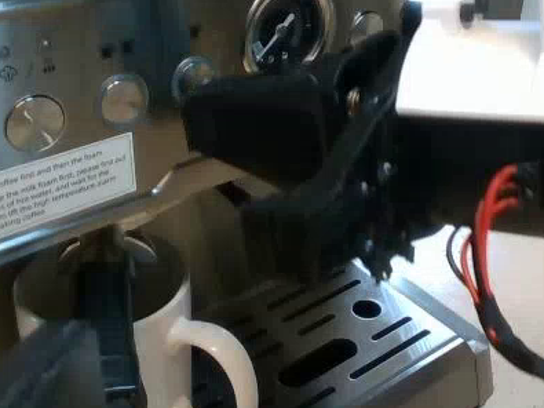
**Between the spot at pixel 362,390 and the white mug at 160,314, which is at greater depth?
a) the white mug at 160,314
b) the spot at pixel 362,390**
b)

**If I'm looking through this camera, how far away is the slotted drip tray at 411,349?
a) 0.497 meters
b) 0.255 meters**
a)

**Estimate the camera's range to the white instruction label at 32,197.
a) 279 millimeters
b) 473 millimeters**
a)

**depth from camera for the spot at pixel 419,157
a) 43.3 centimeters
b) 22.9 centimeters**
b)

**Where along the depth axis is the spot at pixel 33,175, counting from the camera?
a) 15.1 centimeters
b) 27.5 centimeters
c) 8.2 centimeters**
b)

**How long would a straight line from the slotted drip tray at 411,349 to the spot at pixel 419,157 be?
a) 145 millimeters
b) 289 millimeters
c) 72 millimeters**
b)

